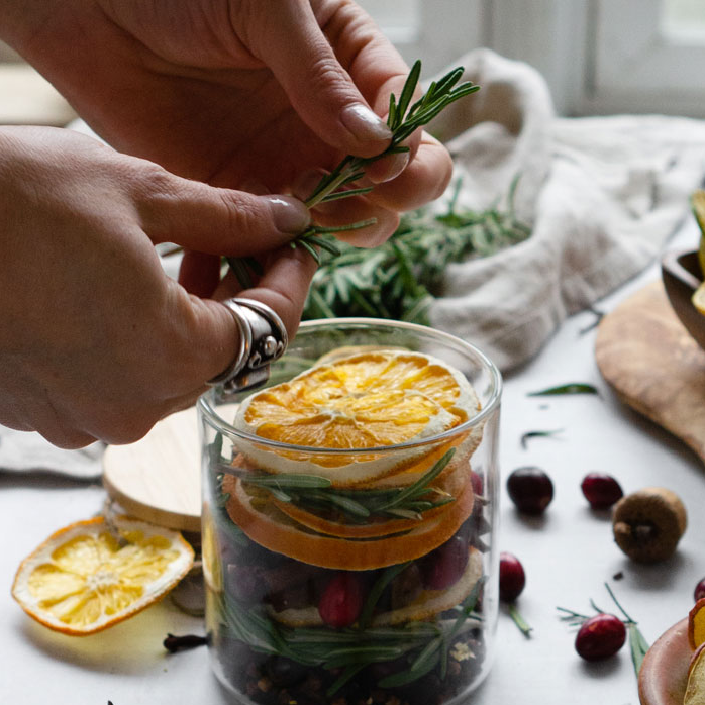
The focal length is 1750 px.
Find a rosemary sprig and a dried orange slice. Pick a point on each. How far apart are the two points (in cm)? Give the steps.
Rosemary sprig: at (358, 166), depth ≈ 56.9 cm
Dried orange slice: at (332, 546), depth ≈ 51.6 cm
Offset in the image plane ≈ 12.0 cm
Depth offset = 56.9 − 51.6 = 5.3 cm
Straight-line distance = √(offset in the image plane² + depth offset²) = √(12.0² + 5.3²) = 13.1 cm
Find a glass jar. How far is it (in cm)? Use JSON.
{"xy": [355, 526], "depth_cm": 51.5}
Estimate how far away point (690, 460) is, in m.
0.70
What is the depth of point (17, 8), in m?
0.62
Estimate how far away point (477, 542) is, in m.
0.56
